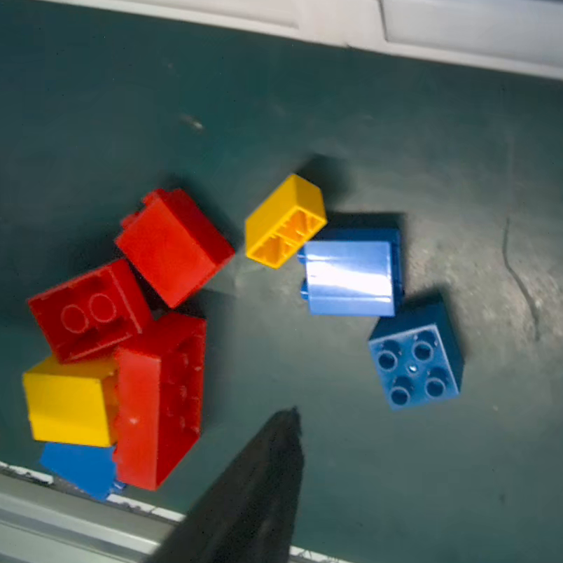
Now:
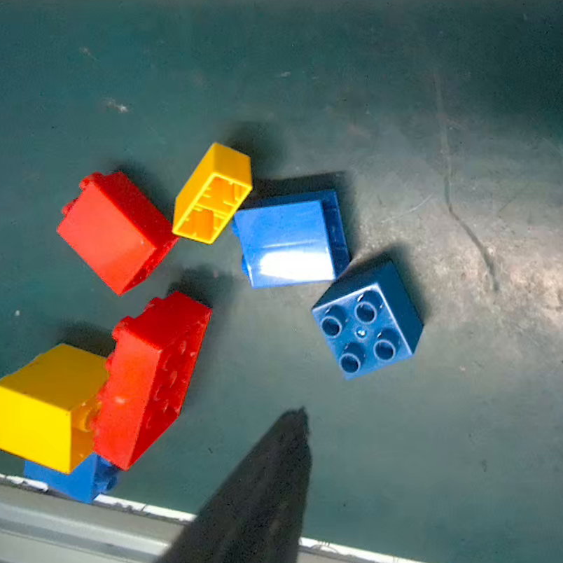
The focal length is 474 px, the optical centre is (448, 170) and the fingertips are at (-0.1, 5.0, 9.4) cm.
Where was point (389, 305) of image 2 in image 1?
[443, 346]
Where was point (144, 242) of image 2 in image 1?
[204, 258]
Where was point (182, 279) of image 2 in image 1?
[230, 295]
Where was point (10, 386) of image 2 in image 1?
[40, 375]
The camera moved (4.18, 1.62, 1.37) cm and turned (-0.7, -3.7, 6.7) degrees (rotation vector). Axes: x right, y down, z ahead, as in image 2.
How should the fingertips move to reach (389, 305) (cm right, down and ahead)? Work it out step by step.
Same point in image 1: (443, 346)
Lens distortion: small
Without the rotation = (443, 346) rotated by (0.7, 3.7, -6.7) degrees = (494, 338)
Disparity in x = 494 - 389 = 105 px
Pixels from centre = 494 - 448 = 46 px
Depth = (focal length * move right - pixels from centre * move ahead) / disparity = (474 * 4.18 - 46 * 1.37) / 105 = (1981.32 - 63.02) / 105 = 1918.3 / 105 = 18.3 cm
Right of the camera ~ -2.3 cm
Down from the camera ~ 4.9 cm
From the fingertips = (right, down, depth) - fingertips = (-2.3, 4.9, 18.3) - (-0.1, 5.0, 9.4) = (-2.2, -0.1, 8.9) cm
Between the fingers? no
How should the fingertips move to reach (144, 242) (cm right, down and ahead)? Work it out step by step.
Same point in image 1: (204, 258)
Lens distortion: small
Without the rotation = (204, 258) rotated by (0.7, 3.7, -6.7) degrees = (253, 275)
Disparity in x = 253 - 144 = 109 px
Pixels from centre = 253 - 448 = -195 px
Depth = (focal length * move right - pixels from centre * move ahead) / disparity = (474 * 4.18 - (-195) * 1.37) / 109 = (1981.32 - (-267.15)) / 109 = 2248.47 / 109 = 20.6 cm
Right of the camera ~ -13.3 cm
Down from the camera ~ 3.0 cm
From the fingertips = (right, down, depth) - fingertips = (-13.3, 3.0, 20.6) - (-0.1, 5.0, 9.4) = (-13.2, -2.0, 11.2) cm
Between the fingers? no
